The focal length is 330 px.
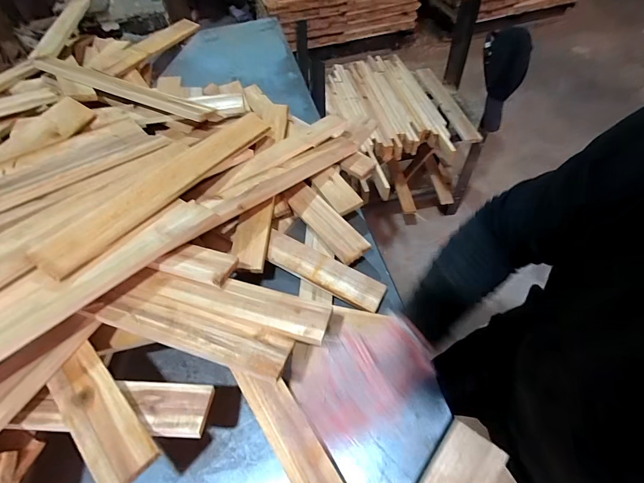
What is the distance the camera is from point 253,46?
1.178 m

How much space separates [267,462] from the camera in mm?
473

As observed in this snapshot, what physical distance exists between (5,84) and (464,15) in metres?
1.377

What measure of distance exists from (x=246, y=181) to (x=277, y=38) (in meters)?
0.831

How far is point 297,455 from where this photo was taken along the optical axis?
0.453m

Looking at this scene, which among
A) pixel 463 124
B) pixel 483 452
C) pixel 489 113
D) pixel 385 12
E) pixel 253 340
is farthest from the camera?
pixel 385 12

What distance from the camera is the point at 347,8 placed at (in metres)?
2.169

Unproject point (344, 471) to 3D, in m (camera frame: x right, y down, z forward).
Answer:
(0.031, 0.315, 0.453)

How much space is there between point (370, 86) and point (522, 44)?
0.530 meters

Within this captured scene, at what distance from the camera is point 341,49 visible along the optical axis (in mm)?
2387

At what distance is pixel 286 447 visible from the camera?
457mm

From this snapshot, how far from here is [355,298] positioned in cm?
56.8

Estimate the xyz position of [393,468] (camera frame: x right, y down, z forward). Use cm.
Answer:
(9.9, 31.5, 45.9)

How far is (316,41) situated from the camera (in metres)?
2.286

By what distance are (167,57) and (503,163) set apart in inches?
66.83

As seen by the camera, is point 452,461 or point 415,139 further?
point 415,139

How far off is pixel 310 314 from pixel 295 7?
7.330ft

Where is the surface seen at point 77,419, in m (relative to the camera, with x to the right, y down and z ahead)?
(-0.282, 0.206, 0.382)

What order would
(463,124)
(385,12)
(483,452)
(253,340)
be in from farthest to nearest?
1. (385,12)
2. (463,124)
3. (253,340)
4. (483,452)

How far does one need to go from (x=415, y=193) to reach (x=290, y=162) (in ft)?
2.913

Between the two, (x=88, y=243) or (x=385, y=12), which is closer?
(x=88, y=243)

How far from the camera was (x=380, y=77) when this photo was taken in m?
1.374
